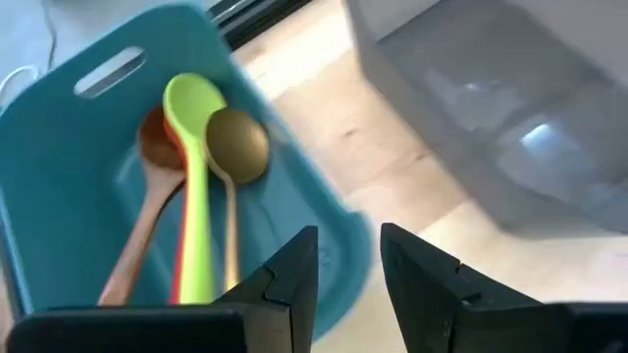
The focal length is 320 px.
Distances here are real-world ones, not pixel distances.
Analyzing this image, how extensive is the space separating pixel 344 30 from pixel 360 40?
0.02 meters

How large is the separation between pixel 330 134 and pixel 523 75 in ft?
0.46

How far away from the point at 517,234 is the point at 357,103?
0.442 feet

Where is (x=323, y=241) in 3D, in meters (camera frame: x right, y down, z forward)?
(0.004, 0.040, 0.203)

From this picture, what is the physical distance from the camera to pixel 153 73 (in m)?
0.21

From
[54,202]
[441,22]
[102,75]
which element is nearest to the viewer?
[54,202]

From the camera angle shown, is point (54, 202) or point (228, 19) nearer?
point (54, 202)

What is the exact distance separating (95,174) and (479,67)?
0.929ft

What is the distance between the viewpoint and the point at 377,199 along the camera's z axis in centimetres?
20.9

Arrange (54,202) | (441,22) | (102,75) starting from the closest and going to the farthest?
(54,202) → (102,75) → (441,22)

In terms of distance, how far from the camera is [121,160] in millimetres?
240

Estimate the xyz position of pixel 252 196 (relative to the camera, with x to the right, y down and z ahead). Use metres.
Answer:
(-0.045, 0.012, 0.224)

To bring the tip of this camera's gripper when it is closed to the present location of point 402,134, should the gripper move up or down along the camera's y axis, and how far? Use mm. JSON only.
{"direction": "up", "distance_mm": 50}

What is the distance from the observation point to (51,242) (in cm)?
16.7

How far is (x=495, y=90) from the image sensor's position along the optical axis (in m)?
0.22

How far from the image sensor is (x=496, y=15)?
238mm

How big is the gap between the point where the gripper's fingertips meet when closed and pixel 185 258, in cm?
8.9

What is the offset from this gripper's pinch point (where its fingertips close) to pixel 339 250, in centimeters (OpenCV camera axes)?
(0.4, 2.5, 8.9)

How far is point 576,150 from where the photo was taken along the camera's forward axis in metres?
0.20

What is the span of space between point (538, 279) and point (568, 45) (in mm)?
165

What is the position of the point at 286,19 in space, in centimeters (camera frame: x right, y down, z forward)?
(-2.6, -13.9, 27.2)

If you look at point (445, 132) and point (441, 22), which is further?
point (441, 22)

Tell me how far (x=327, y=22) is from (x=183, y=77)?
0.13 metres

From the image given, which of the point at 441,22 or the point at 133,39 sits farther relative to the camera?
the point at 441,22

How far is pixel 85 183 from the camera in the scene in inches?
8.37

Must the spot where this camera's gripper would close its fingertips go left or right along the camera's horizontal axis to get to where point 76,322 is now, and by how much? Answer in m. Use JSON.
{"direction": "left", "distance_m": 0.037}

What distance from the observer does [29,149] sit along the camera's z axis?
18.2cm
